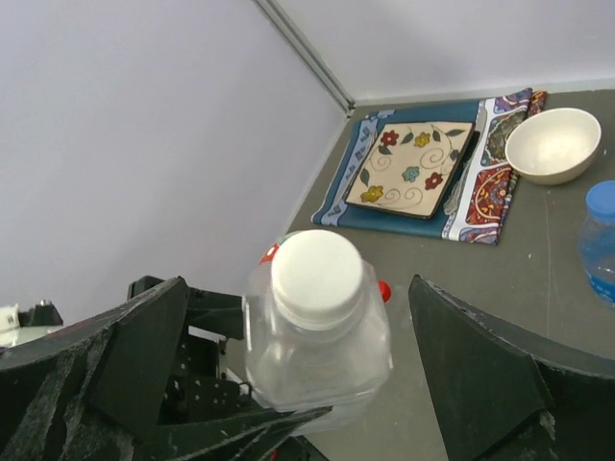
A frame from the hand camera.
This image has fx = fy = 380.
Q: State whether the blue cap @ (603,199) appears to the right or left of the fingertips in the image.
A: right
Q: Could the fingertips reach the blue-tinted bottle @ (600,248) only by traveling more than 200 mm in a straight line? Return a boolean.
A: true
